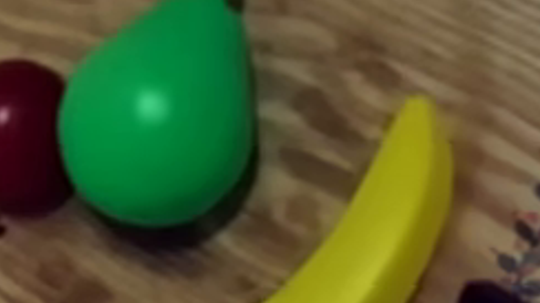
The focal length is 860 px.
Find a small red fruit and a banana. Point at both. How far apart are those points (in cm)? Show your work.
Small red fruit: pixel (5, 136), depth ≈ 30.4 cm
Banana: pixel (299, 297), depth ≈ 25.8 cm
Gap in the image plane ≈ 11.0 cm
Depth gap = 30.4 - 25.8 = 4.6 cm
Distance = sqrt(gap in the image plane^2 + depth gap^2) = sqrt(11.0^2 + 4.6^2) = 11.9 cm
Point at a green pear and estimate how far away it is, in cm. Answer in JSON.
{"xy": [162, 113], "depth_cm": 27.0}
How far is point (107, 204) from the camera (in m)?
0.282
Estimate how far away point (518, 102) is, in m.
0.282
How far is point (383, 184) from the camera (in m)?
0.265
